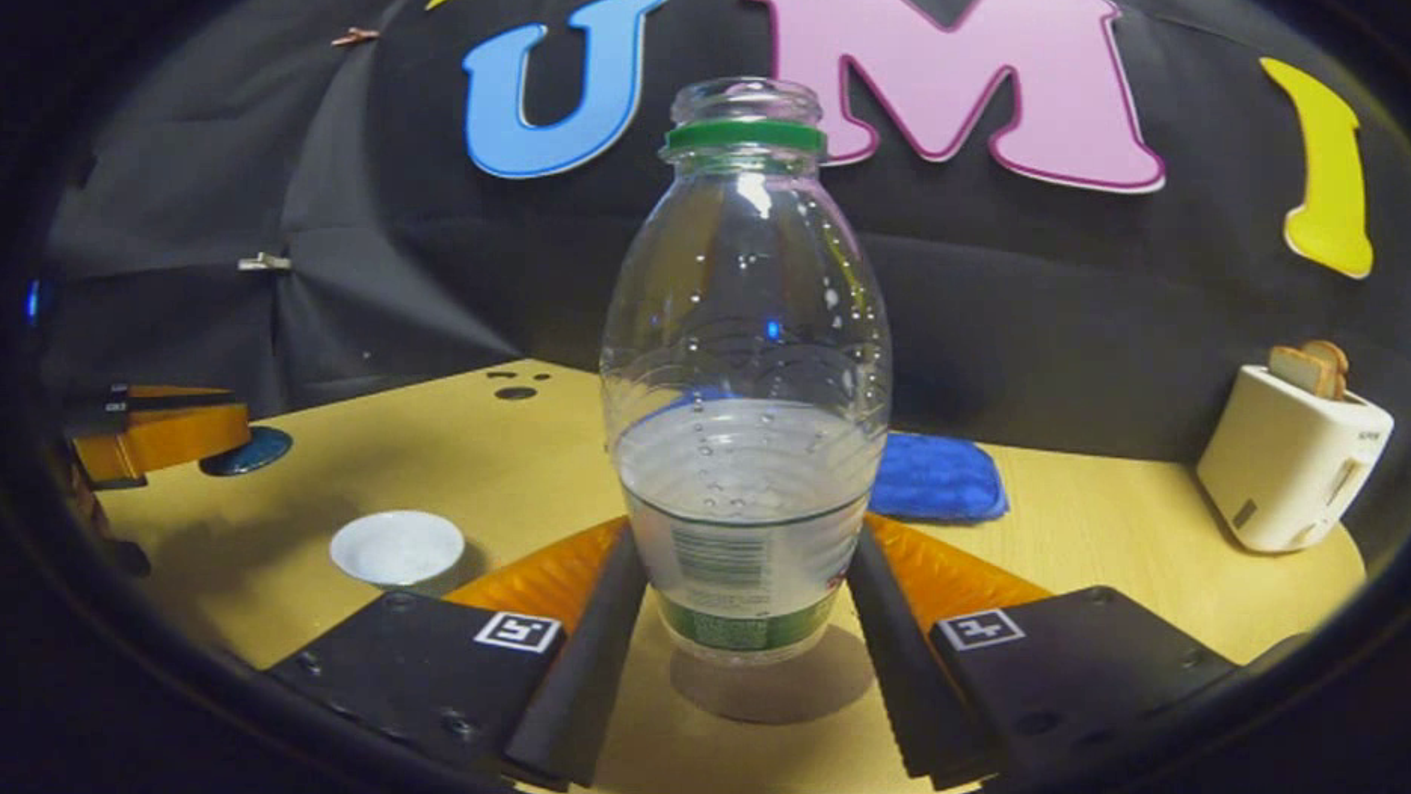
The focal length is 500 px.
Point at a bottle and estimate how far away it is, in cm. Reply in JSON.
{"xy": [746, 334], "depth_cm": 8.9}
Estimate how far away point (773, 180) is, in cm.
9.1
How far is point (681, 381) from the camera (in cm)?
9.2
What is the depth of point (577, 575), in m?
0.108
